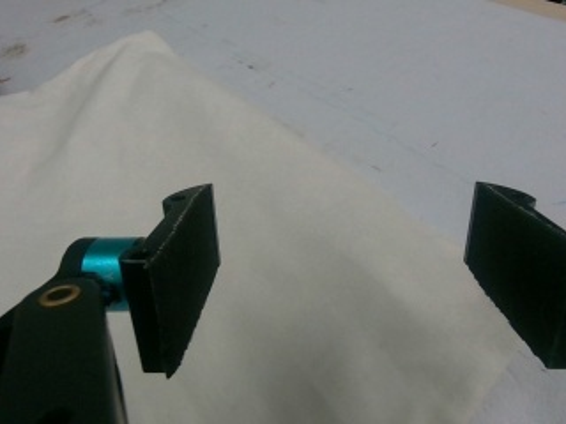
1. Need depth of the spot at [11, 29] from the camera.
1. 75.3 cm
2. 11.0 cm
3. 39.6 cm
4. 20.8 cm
3
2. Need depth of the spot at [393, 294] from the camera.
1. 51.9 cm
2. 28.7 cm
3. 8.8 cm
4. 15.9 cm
4
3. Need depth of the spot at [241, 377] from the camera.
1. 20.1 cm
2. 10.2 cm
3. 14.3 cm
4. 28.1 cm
3
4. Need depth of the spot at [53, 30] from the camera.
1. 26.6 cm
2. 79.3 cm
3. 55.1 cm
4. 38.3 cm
4
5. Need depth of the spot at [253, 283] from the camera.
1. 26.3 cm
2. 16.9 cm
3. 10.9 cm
2
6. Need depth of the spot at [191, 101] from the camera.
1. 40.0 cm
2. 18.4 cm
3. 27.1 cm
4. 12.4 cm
3
